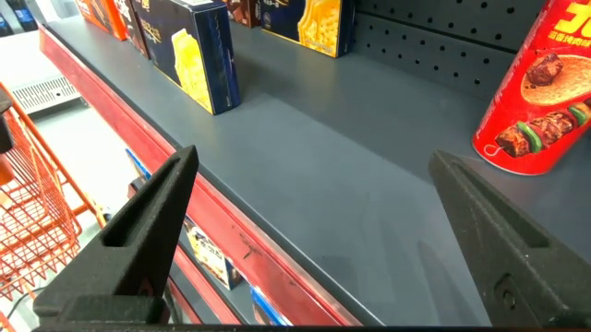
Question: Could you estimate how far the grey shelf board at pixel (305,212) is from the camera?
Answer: 23.2 centimeters

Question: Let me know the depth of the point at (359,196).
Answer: 24.2 centimeters

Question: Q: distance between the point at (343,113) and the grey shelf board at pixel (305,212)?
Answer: 13.8 centimeters

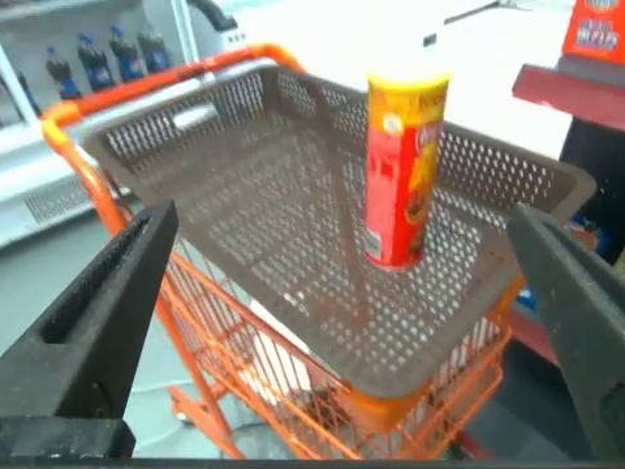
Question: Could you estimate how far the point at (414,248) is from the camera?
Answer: 42.7 centimeters

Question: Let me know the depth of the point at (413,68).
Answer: 32.5 centimeters

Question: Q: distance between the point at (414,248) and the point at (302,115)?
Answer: 32.3 centimeters

